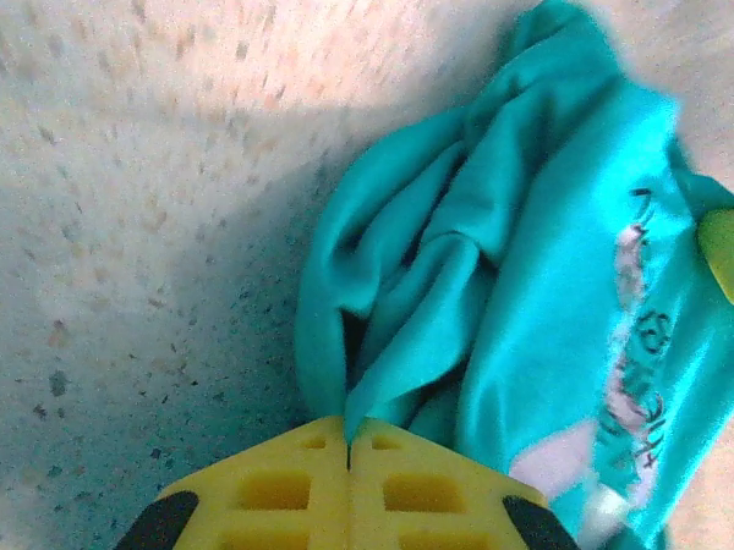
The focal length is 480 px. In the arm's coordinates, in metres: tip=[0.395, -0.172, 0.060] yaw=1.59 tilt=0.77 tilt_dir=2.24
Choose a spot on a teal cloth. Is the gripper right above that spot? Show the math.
Teal cloth: at (480, 300)
Spot straight below the gripper: (246, 388)
Error right in the image: about 0.040 m
Error up in the image: about 0.026 m
Image right, in the arm's axes = (cos(yaw), sin(yaw)) = (cos(1.59), sin(1.59)) = (-0.019, 1.000)
Image up, in the arm's axes = (-sin(yaw), cos(yaw)) = (-1.000, -0.019)
Move = error right * image right + error up * image up = 0.040 * (-0.019, 1.000) + 0.026 * (-1.000, -0.019) = (-0.027, 0.040) m
Target = tip + move = (0.395, -0.172) + (-0.027, 0.040) = (0.368, -0.132) m
Distance to move = sqrt((-0.027)^2 + 0.040^2) = 0.048 m
Lined up (within 0.02 m)? 0.048 >= 0.02, so no
